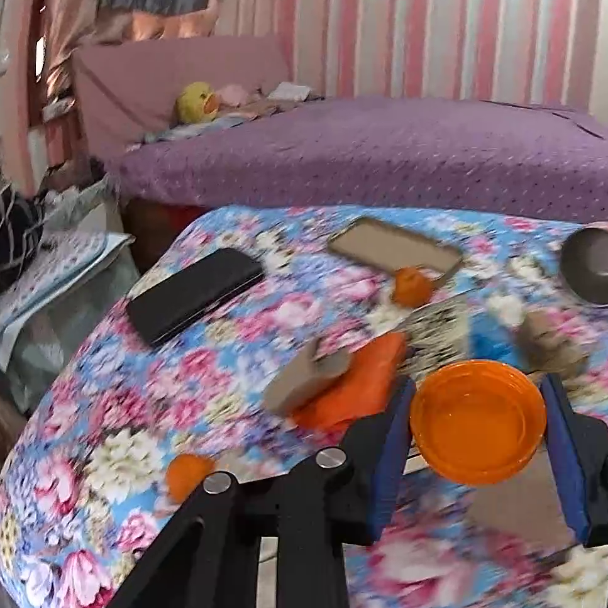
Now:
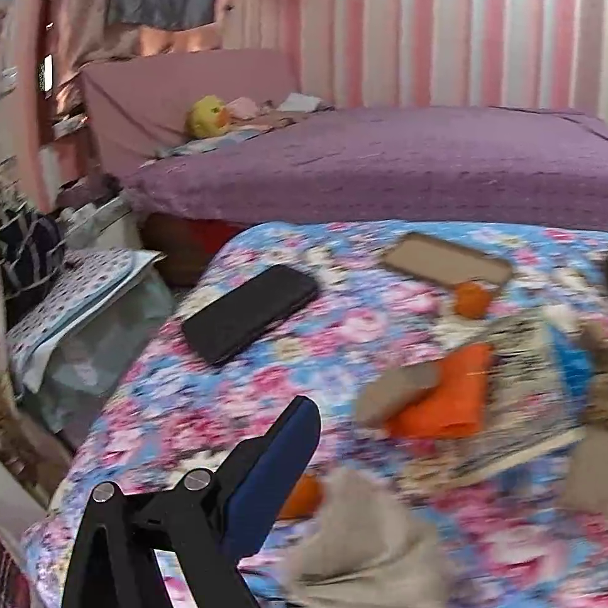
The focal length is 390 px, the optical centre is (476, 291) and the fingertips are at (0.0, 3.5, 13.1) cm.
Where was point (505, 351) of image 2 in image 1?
[421, 342]
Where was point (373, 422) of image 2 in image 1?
[281, 410]
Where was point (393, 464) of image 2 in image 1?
[297, 457]
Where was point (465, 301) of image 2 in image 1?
[403, 288]
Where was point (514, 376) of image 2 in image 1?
[425, 369]
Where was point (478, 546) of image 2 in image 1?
[370, 558]
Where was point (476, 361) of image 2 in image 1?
[390, 351]
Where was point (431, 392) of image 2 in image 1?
[338, 382]
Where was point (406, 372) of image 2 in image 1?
[319, 360]
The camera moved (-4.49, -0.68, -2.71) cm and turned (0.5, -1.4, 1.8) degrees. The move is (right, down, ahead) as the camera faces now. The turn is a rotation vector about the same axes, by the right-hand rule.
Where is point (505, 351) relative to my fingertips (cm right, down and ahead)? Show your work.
Same point in image 1: (421, 342)
Lens distortion: small
Without the rotation = (421, 342) rotated by (-0.5, 1.4, -1.8) degrees = (432, 347)
Parallax in x = 432 - 505 = -73 px
Pixels from centre = 432 - 476 = -44 px
Depth = (focal length × move right - pixels from centre × move ahead) / parallax = (390 × (-4.49) - (-44) × (-2.71)) / (-73) = (-1751.1 - 119.24) / (-73) = -1870.34 / (-73) = 25.6 cm
Right of the camera = (x - centre x) × depth / focal length = (505 - 476) × 25.6 / 390 = 1.9 cm
Down from the camera = (y - centre y) × depth / focal length = (351 - 291) × 25.6 / 390 = 3.9 cm
From the fingertips = (right, down, depth) - fingertips = (1.9, 3.9, 25.6) - (0.0, 3.5, 13.1) = (1.9, 0.4, 12.5) cm
Between the fingers? no
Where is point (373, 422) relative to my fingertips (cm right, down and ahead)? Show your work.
Same point in image 1: (281, 410)
Lens distortion: too large to triangulate
Depth by eye ≈ 23.7 cm
Right of the camera ≈ -6.7 cm
Down from the camera ≈ 8.5 cm
From the fingertips = (right, down, depth) - fingertips = (-6.7, 8.5, 23.7) - (0.0, 3.5, 13.1) = (-6.7, 5.0, 10.6) cm
Between the fingers? no
